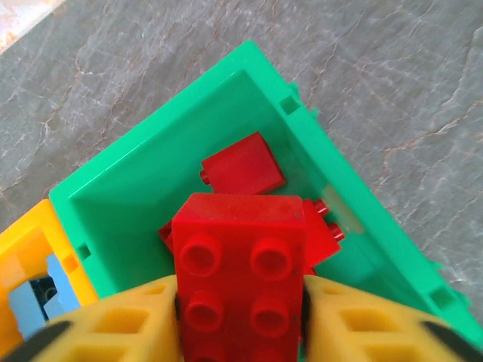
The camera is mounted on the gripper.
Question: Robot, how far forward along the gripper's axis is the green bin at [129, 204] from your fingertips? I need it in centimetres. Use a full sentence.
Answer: For the fingertips to be even with the green bin at [129, 204], the arm must advance 7.7 cm.

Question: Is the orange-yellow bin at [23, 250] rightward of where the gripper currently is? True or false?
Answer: false

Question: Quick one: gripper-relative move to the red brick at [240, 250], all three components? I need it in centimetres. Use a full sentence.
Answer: Along the gripper's own axes, the red brick at [240, 250] is offset from the fingertips by 0.1 cm left, 2.6 cm up and 1.3 cm back.

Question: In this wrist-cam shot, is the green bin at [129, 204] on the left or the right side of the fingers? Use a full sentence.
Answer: Relative to the gripper, the green bin at [129, 204] is on the left.

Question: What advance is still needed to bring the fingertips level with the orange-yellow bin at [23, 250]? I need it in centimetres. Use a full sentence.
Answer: The approach-axis offset between the TCP and the orange-yellow bin at [23, 250] is 5.3 cm.

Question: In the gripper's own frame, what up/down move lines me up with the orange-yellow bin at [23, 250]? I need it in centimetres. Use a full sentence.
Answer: The up/down move of the end effector in its own frame that lines it up with the orange-yellow bin at [23, 250] is 2.9 cm down.

